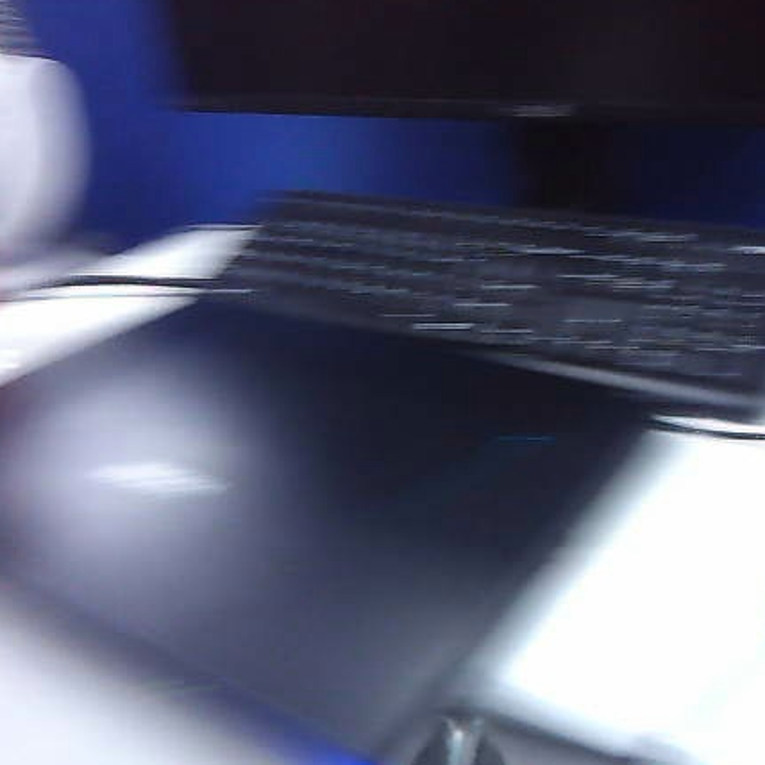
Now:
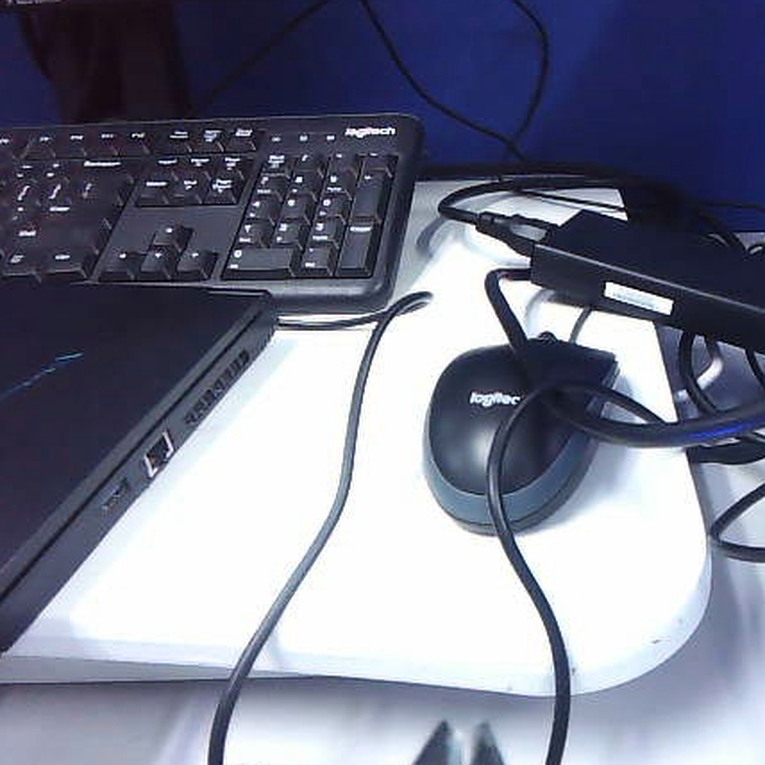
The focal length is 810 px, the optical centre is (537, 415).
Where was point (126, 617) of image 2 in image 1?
[560, 695]
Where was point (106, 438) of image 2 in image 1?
[552, 529]
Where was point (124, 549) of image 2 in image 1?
[553, 627]
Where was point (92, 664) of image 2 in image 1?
[523, 723]
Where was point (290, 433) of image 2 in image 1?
[683, 544]
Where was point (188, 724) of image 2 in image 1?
out of view
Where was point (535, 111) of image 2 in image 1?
out of view
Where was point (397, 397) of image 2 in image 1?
out of view
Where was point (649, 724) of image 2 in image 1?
out of view
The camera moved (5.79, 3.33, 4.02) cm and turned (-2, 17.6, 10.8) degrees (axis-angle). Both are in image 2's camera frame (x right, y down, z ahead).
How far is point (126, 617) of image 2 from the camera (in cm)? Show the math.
Match in image 1: (560, 695)
Lens distortion: small
Without the rotation = (560, 695) rotated by (2, -17.6, -10.8) degrees = (360, 686)
Parallax in x = 360 - 126 = 234 px
Pixels from centre = 360 - 537 = -177 px
Depth = (focal length × move right - pixels from centre × move ahead) / parallax = (810 × 5.79 - (-177) × 4.02) / 234 = (4689.9 - (-711.54)) / 234 = 5401.44 / 234 = 23.1 cm
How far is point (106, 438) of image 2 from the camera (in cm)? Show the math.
Match in image 1: (552, 529)
Lens distortion: small
Without the rotation = (552, 529) rotated by (2, -17.6, -10.8) degrees = (318, 523)
Parallax in x = 318 - 106 = 212 px
Pixels from centre = 318 - 537 = -219 px
Depth = (focal length × move right - pixels from centre × move ahead) / parallax = (810 × 5.79 - (-219) × 4.02) / 212 = (4689.9 - (-880.38)) / 212 = 5570.28 / 212 = 26.3 cm
